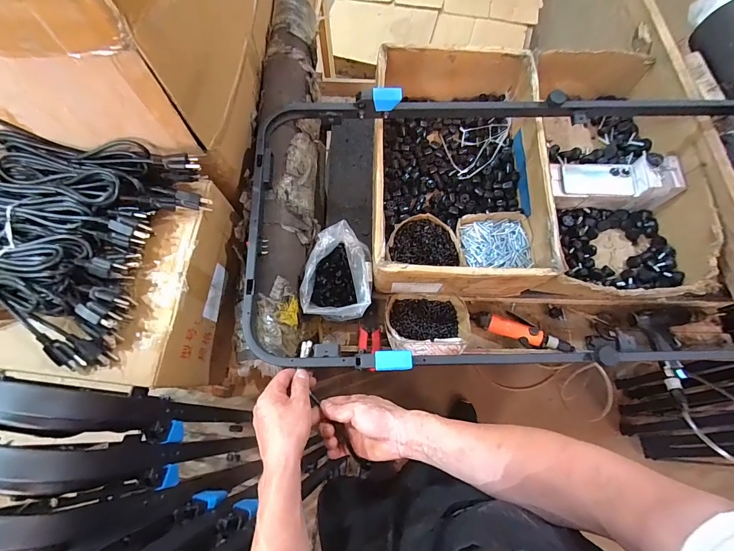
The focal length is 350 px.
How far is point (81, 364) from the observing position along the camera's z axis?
50.8cm

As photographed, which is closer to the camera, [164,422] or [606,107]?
[164,422]

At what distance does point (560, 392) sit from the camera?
1.285 m

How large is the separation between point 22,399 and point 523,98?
1029 mm

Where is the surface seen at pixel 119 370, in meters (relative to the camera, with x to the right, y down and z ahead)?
(-0.357, 0.137, 0.516)

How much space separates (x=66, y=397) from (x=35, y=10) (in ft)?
1.376

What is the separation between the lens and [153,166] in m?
0.567

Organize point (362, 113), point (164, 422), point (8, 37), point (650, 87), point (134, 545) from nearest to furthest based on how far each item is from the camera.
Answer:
point (8, 37), point (134, 545), point (164, 422), point (362, 113), point (650, 87)

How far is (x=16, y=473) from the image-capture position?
1.282ft

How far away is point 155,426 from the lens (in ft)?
1.764

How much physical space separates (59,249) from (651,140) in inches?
50.42

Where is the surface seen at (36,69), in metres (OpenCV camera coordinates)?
(-0.399, -0.249, 0.431)

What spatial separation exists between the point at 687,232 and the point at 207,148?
102.7cm

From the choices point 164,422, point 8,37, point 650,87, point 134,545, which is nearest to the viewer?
point 8,37

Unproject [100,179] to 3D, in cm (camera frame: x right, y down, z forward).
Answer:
(-41.3, -14.9, 55.2)

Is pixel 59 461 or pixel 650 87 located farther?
pixel 650 87

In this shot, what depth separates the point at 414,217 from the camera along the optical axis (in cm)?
78.6

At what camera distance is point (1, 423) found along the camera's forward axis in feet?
1.259

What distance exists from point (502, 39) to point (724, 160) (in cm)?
144.9

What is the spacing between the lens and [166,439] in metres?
0.564

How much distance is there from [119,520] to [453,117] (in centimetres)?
102.1

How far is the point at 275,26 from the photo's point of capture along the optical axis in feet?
2.538
